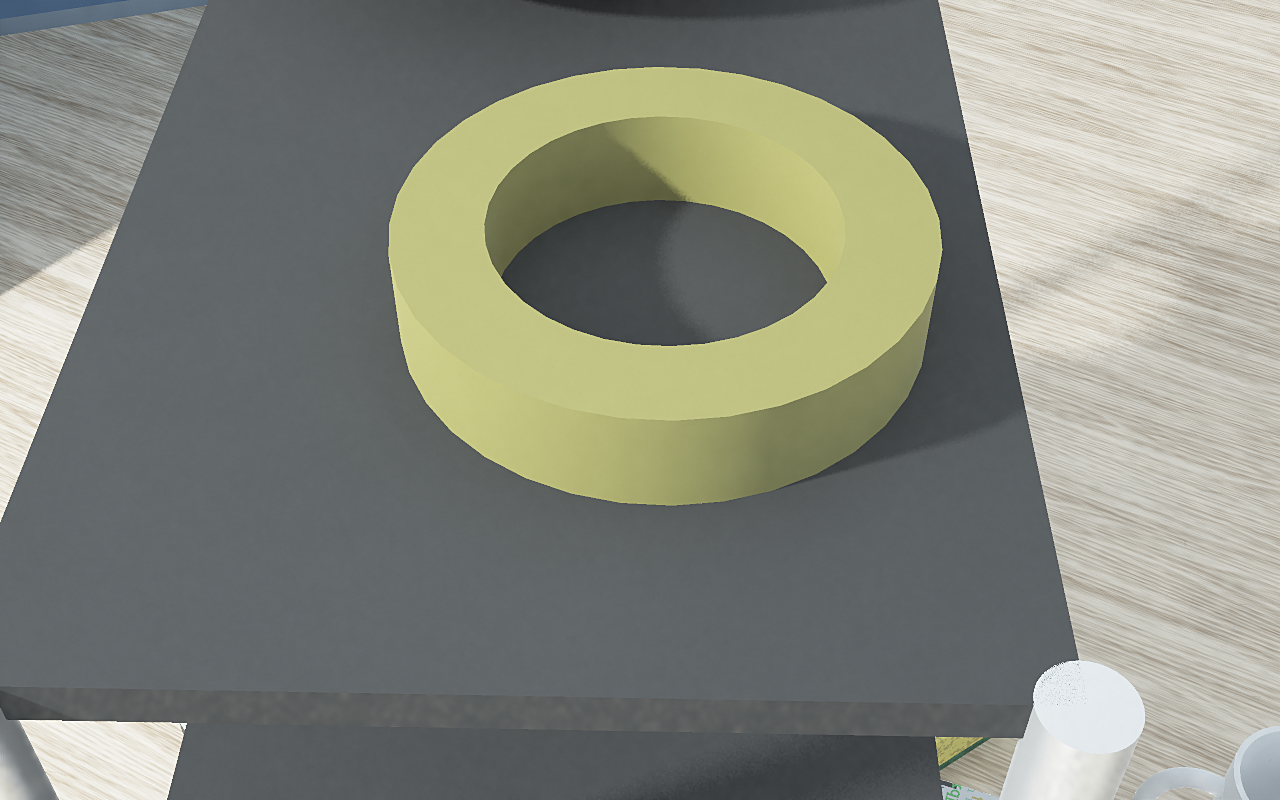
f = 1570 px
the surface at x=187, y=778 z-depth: 16.3 inches
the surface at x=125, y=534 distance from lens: 11.9 inches
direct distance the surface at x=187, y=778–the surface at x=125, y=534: 5.4 inches
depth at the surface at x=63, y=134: 51.3 inches
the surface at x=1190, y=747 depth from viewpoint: 35.2 inches
